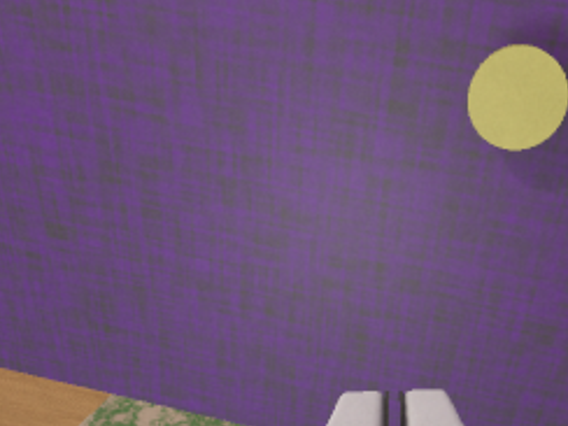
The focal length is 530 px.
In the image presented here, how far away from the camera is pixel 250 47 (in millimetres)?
319

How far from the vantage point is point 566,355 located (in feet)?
0.99

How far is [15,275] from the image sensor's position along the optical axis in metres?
0.45

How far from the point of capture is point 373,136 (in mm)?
307

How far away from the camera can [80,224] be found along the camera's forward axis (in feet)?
1.33

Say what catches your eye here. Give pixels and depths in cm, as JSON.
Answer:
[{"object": "cylinder", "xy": [517, 96], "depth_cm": 24.8}]

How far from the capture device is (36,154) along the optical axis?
398mm

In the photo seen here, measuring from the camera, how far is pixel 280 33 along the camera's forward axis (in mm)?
310

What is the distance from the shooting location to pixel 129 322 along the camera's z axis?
0.42 metres
